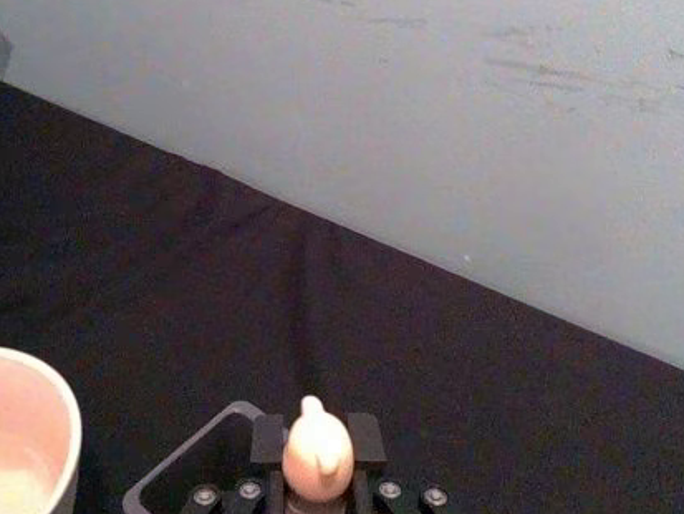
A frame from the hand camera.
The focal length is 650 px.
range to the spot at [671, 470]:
362 mm
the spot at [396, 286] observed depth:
472 mm
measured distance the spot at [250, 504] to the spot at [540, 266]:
361 mm
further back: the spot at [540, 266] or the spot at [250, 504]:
the spot at [540, 266]
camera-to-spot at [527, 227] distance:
447 mm
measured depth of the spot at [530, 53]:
390 mm
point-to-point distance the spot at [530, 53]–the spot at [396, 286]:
178 mm
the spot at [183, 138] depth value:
615 mm
